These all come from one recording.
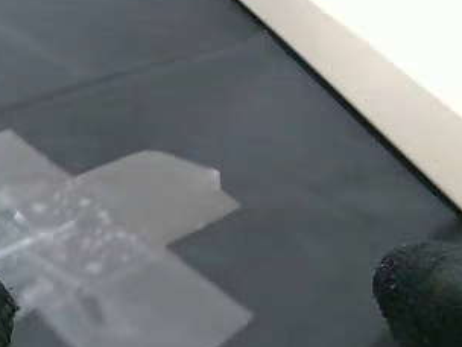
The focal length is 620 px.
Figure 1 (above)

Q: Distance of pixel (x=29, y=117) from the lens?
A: Looks like 30.2 cm.
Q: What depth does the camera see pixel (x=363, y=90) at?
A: 36.1 cm.
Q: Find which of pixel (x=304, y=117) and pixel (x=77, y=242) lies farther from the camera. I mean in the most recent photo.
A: Pixel (x=304, y=117) is further away.
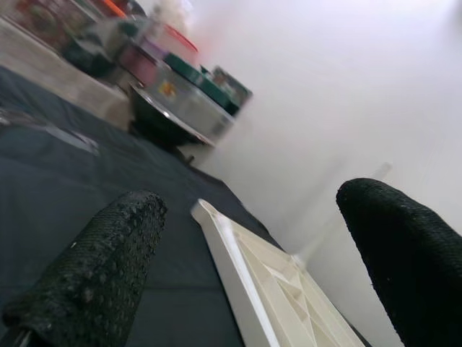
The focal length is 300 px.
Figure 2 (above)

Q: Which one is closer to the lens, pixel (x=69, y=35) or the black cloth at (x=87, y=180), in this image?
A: The black cloth at (x=87, y=180) is the nearer one.
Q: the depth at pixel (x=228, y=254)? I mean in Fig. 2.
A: 54.0 cm or so.
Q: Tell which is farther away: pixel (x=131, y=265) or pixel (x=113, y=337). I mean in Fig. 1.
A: Pixel (x=131, y=265).
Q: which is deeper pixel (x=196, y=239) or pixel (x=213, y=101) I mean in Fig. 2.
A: Pixel (x=213, y=101) is the more distant one.
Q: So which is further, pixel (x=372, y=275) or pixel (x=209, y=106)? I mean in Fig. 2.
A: I think pixel (x=209, y=106).
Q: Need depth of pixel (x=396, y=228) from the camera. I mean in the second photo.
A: Around 7.5 cm.
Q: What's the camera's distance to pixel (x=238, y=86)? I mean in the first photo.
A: Pixel (x=238, y=86) sits about 36.9 cm away.
